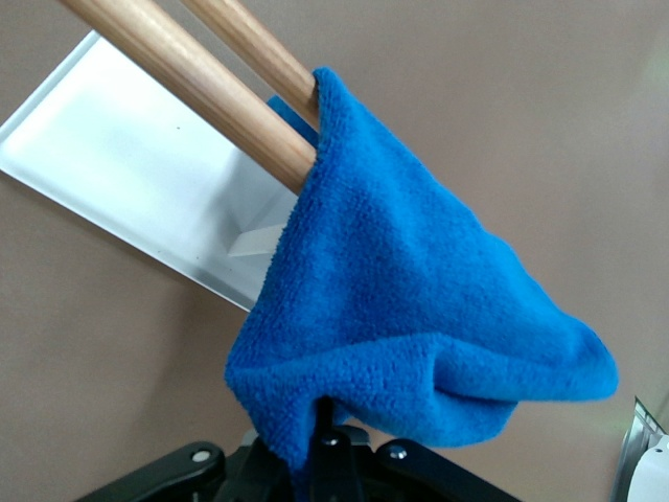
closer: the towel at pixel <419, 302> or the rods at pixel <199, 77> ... the rods
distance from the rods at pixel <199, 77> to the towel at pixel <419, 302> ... 9.2 centimeters
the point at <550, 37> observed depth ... 44.1 centimeters
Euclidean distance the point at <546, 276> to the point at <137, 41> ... 42.2 centimeters
